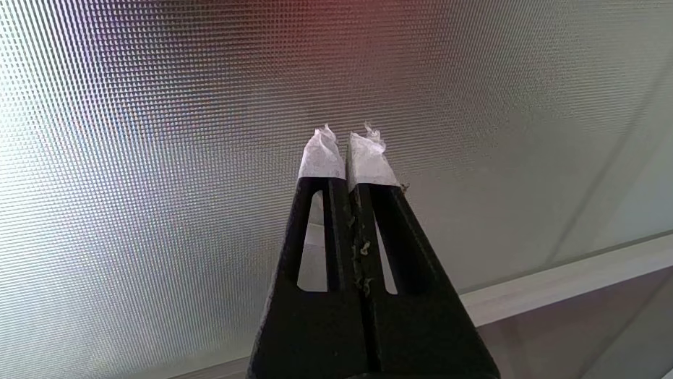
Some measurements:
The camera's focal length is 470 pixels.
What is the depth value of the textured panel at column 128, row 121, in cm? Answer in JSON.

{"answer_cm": 25.4}

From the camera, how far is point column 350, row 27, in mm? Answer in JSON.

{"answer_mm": 255}

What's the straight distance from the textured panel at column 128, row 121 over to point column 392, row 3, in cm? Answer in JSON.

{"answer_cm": 16.1}

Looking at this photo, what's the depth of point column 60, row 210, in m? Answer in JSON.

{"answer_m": 0.281}

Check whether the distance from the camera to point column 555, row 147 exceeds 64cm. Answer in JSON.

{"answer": false}

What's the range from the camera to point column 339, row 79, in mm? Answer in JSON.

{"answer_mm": 274}

